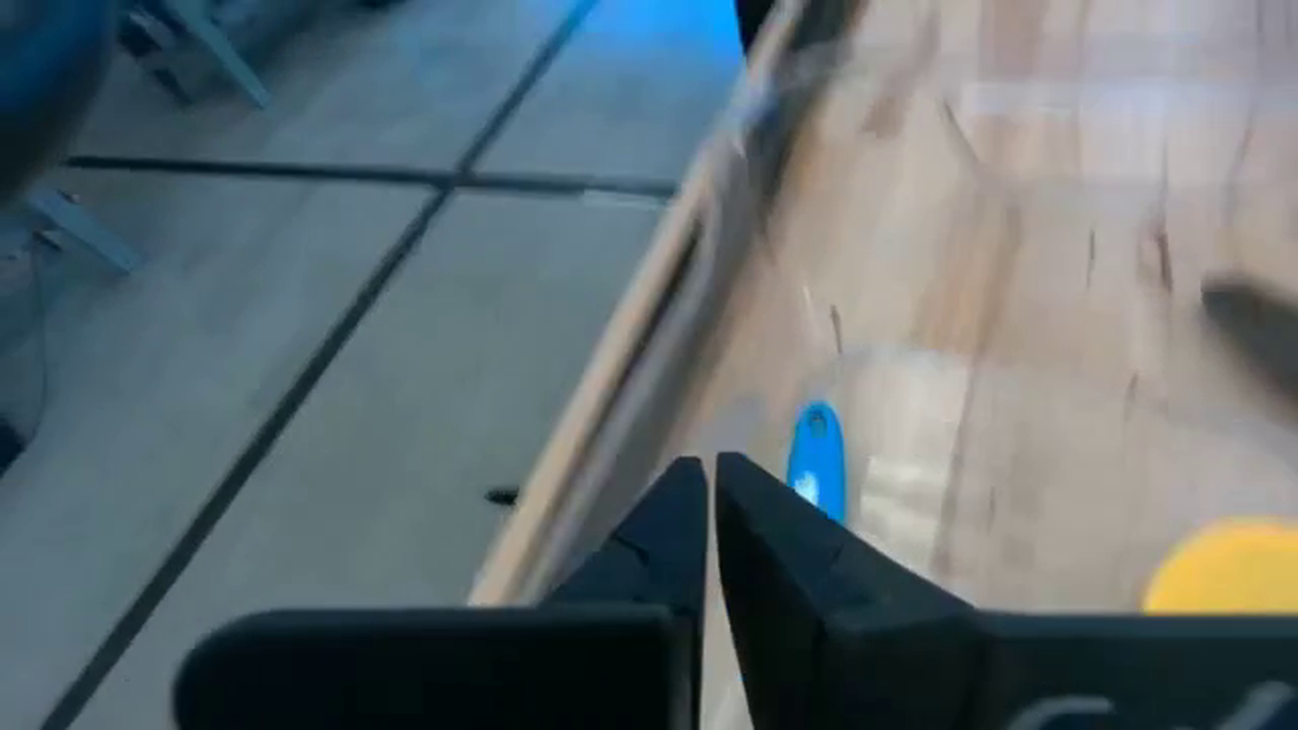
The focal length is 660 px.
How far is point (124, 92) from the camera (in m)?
3.404
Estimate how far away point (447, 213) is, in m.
1.922
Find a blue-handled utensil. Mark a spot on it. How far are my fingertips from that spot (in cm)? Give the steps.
Where the fingertips would meet: at (714, 486), depth ≈ 11.0 cm
Blue-handled utensil: at (818, 463), depth ≈ 20.4 cm
Ahead = object depth − fingertip depth = 20.4 − 11.0 = 9.4 cm
Right of the fingertips ≈ 4.1 cm
Down from the fingertips ≈ 0.9 cm
Distance = √(ahead² + right² + down²) = √(9.4² + 4.1² + 0.9²) = 10.3 cm
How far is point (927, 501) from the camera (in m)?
0.199
